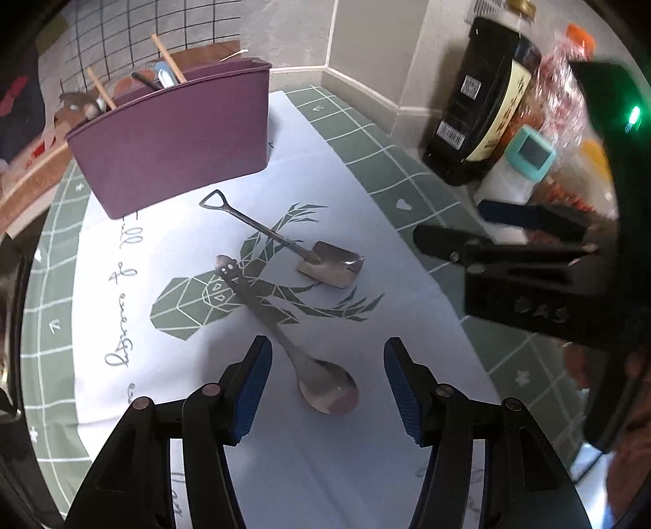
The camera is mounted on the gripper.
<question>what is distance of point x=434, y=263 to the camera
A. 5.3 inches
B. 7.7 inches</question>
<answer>B.</answer>
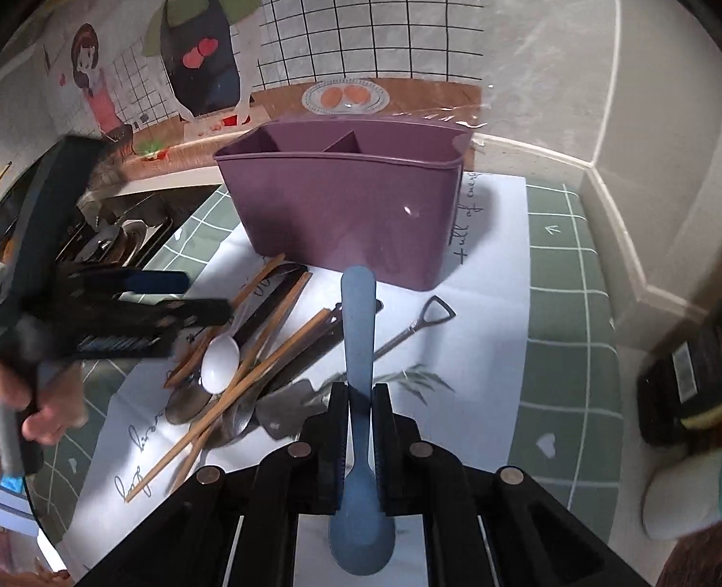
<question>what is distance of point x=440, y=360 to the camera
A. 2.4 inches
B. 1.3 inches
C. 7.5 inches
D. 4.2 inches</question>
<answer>C.</answer>
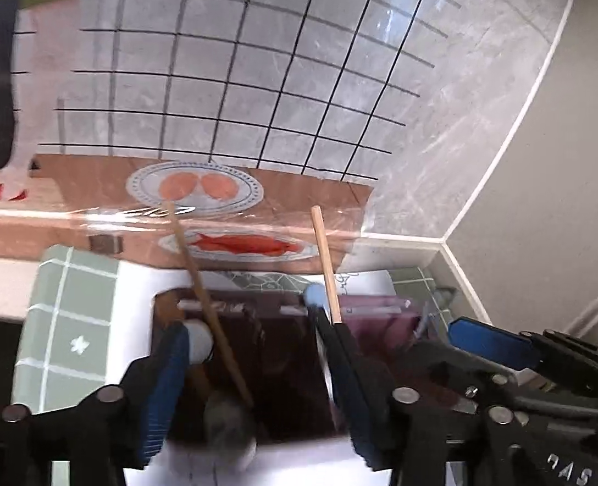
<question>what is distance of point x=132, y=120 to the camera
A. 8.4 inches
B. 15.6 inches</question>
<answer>A.</answer>
